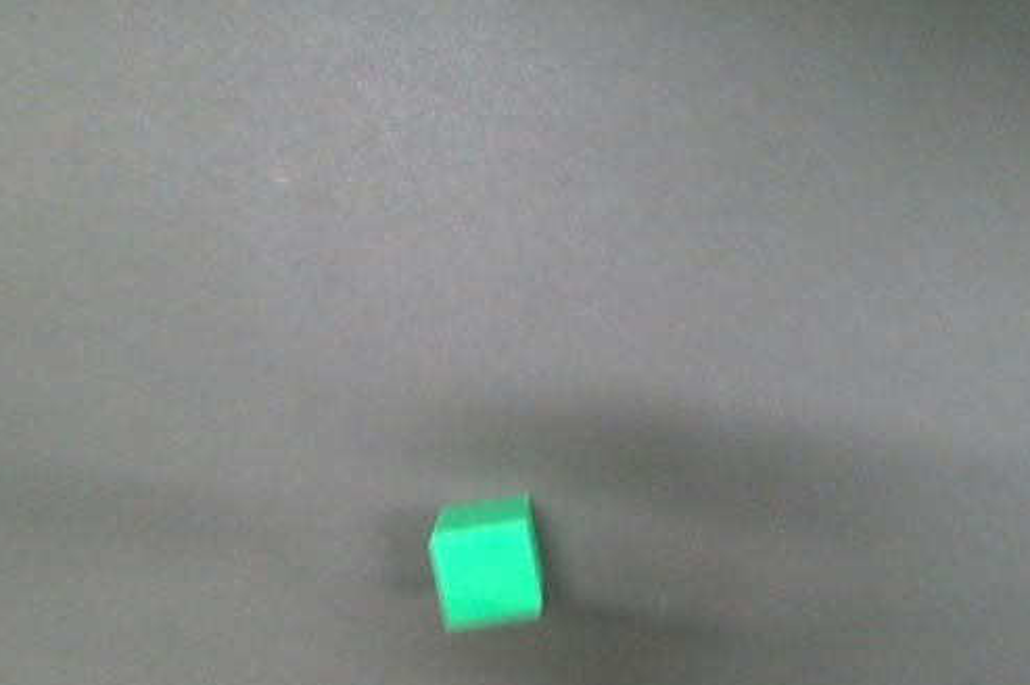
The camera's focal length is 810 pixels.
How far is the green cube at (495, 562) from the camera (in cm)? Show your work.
Real size: about 3.7 cm
Edges: (435, 572), (538, 556)
Size in the image = sqrt((538 - 435)^2 + (572 - 556)^2) = 104 px
Depth = focal length * real size / size in the image = 810 * 3.7 / 104 = 28.8 cm
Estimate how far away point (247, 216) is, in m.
0.291
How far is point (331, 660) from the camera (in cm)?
33.1
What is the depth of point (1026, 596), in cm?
31.9
